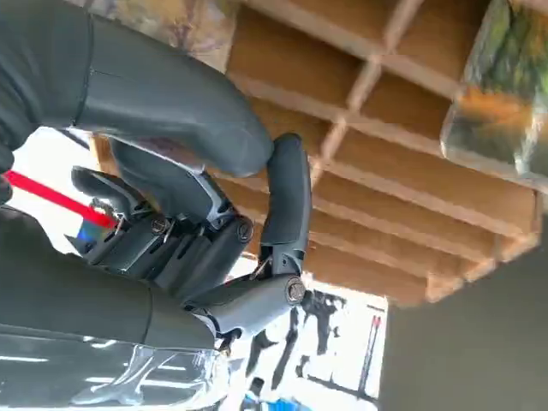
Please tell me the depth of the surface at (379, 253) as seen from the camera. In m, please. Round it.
Maybe 0.22 meters.
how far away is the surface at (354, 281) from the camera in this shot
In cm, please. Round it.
The camera is 24 centimeters from the surface at (354, 281).
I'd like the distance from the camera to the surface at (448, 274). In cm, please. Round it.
About 21 centimeters.
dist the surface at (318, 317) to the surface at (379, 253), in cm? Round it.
437 centimeters
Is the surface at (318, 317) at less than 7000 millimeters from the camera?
Yes
